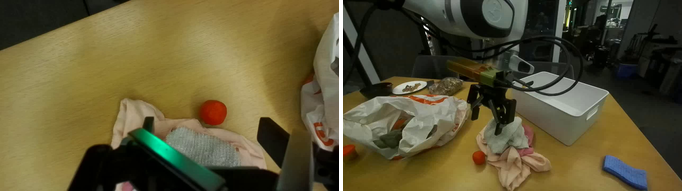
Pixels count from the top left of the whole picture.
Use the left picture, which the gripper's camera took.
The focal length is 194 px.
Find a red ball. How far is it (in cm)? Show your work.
Pixel: (213, 112)
Opposite edges: (212, 99), (212, 125)
Apparent span = 125 - 99 = 26 px
True span: about 4.6 cm
Distance from the camera = focal length * true span / apparent span = 194 * 4.6 / 26 = 34.3 cm
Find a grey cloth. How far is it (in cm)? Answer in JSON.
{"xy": [201, 147], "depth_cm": 26.4}
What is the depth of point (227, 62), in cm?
36.9
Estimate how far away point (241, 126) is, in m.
0.38
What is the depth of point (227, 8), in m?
0.37
